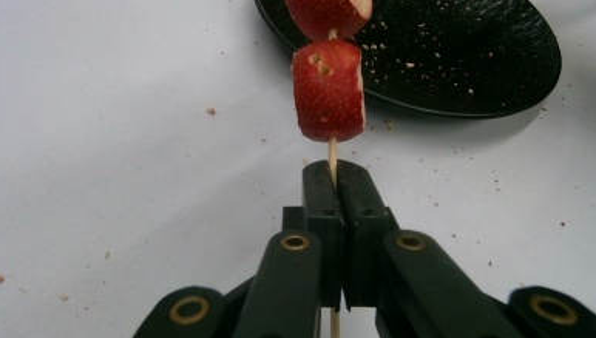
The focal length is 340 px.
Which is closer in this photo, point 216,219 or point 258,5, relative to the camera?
point 216,219

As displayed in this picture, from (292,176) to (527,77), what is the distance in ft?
0.531

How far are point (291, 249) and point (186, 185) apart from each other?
0.092 meters

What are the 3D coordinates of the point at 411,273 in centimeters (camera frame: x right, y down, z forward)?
(2.1, 1.9, 6.1)

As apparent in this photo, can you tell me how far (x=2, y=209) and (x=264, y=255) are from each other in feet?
0.414

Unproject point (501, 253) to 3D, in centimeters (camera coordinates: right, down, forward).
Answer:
(9.4, 3.9, 15.4)

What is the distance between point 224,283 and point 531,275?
13.6 cm

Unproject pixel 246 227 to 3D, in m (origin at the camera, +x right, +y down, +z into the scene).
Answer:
(-0.022, 0.025, 0.142)

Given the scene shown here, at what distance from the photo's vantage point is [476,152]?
0.188 meters

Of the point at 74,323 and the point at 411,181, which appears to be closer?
the point at 74,323

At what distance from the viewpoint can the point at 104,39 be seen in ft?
0.628

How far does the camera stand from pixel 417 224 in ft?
0.512

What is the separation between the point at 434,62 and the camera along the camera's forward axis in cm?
21.3

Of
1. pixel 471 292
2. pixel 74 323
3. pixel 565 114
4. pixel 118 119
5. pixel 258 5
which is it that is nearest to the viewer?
pixel 471 292

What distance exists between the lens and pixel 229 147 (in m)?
0.164

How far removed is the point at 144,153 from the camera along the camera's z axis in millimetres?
154

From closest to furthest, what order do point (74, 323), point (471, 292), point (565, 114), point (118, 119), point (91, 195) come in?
point (471, 292) → point (74, 323) → point (91, 195) → point (118, 119) → point (565, 114)

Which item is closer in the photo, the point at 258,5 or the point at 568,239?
the point at 568,239

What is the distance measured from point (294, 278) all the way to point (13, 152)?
0.497 ft

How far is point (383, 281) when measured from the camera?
0.072 metres

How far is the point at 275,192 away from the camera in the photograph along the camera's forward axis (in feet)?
0.505

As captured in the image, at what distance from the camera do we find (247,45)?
20.8 centimetres

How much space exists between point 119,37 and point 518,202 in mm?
239
